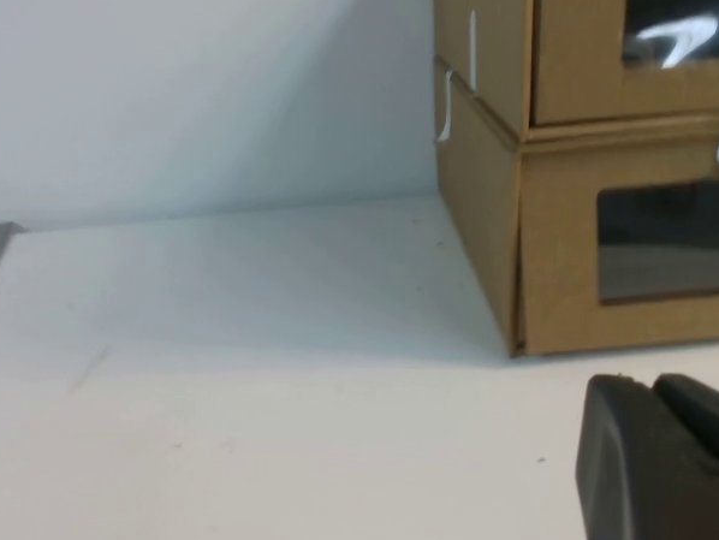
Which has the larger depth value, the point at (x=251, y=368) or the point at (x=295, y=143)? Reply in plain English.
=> The point at (x=295, y=143) sits farther back.
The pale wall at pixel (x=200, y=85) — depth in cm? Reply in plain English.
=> About 69.5 centimetres from the camera.
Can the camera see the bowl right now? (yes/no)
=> no
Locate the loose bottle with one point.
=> I can't see the loose bottle here.
